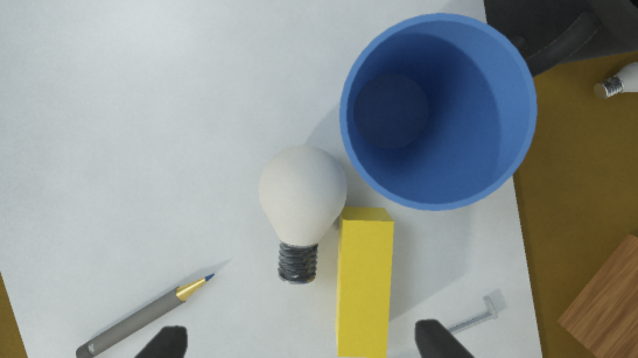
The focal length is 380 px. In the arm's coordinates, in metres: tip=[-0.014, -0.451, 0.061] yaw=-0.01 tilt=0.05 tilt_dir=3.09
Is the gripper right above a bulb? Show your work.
Bulb: pixel (301, 205)
Spot straight below the gripper: (311, 213)
Offset right in the image ≈ -0.006 m
Offset up in the image ≈ 0.006 m
Image right, in the arm's axes = (cos(yaw), sin(yaw)) = (cos(-0.01), sin(-0.01)) = (1.000, -0.010)
Image up, in the arm's axes = (-sin(yaw), cos(yaw)) = (0.010, 1.000)
Move = offset right · image right + offset up · image up = -0.006 · (1.000, -0.010) + 0.006 · (0.010, 1.000) = (-0.006, 0.006) m
New position = tip + move = (-0.014, -0.451) + (-0.006, 0.006) = (-0.020, -0.445) m
Length of the move = √((-0.006)² + 0.006²) = 0.008 m
Lined up (within 0.02 m)? 0.008 < 0.02, so yes
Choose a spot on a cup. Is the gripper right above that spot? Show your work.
Cup: pixel (437, 112)
Spot straight below the gripper: (311, 213)
Offset right in the image ≈ 0.082 m
Offset up in the image ≈ 0.058 m
Image right, in the arm's axes = (cos(yaw), sin(yaw)) = (cos(-0.01), sin(-0.01)) = (1.000, -0.010)
Image up, in the arm's axes = (-sin(yaw), cos(yaw)) = (0.010, 1.000)
Move = offset right · image right + offset up · image up = 0.082 · (1.000, -0.010) + 0.058 · (0.010, 1.000) = (0.083, 0.057) m
New position = tip + move = (-0.014, -0.451) + (0.083, 0.057) = (0.069, -0.394) m
Length of the move = √(0.083² + 0.057²) = 0.101 m
Lined up (within 0.02 m)? 0.101 ≥ 0.02, so no
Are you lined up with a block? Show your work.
Block: pixel (363, 281)
Spot straight below the gripper: (311, 213)
Offset right in the image ≈ 0.033 m
Offset up in the image ≈ -0.051 m
Image right, in the arm's axes = (cos(yaw), sin(yaw)) = (cos(-0.01), sin(-0.01)) = (1.000, -0.010)
Image up, in the arm's axes = (-sin(yaw), cos(yaw)) = (0.010, 1.000)
Move = offset right · image right + offset up · image up = 0.033 · (1.000, -0.010) + (-0.051) · (0.010, 1.000) = (0.032, -0.051) m
New position = tip + move = (-0.014, -0.451) + (0.032, -0.051) = (0.018, -0.502) m
Length of the move = √(0.032² + (-0.051)²) = 0.060 m
Lined up (within 0.02 m)? 0.060 ≥ 0.02, so no
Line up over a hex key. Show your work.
Hex key: pixel (477, 318)
Spot straight below the gripper: (311, 213)
Offset right in the image ≈ 0.121 m
Offset up in the image ≈ -0.095 m
Image right, in the arm's axes = (cos(yaw), sin(yaw)) = (cos(-0.01), sin(-0.01)) = (1.000, -0.010)
Image up, in the arm's axes = (-sin(yaw), cos(yaw)) = (0.010, 1.000)
Move = offset right · image right + offset up · image up = 0.121 · (1.000, -0.010) + (-0.095) · (0.010, 1.000) = (0.120, -0.096) m
New position = tip + move = (-0.014, -0.451) + (0.120, -0.096) = (0.106, -0.547) m
Length of the move = √(0.120² + (-0.096)²) = 0.154 m
Already lined up (within 0.02 m)? 0.154 ≥ 0.02, so no
